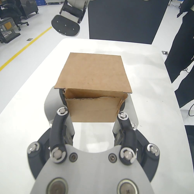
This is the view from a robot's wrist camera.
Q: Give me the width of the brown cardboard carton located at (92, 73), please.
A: Probably around 82 millimeters.
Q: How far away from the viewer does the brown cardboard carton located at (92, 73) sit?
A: About 114 millimeters.
